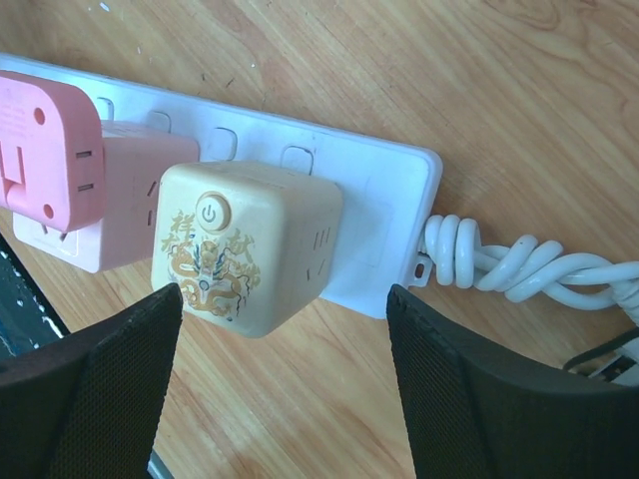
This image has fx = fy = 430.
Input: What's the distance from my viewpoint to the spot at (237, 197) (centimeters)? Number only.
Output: 14.6
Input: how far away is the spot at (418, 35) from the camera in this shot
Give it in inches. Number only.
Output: 7.7
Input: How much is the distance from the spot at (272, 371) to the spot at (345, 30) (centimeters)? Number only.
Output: 19.7
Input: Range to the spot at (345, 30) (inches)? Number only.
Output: 8.2
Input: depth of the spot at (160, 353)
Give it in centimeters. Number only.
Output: 12.3
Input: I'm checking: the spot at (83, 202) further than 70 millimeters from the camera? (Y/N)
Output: Y
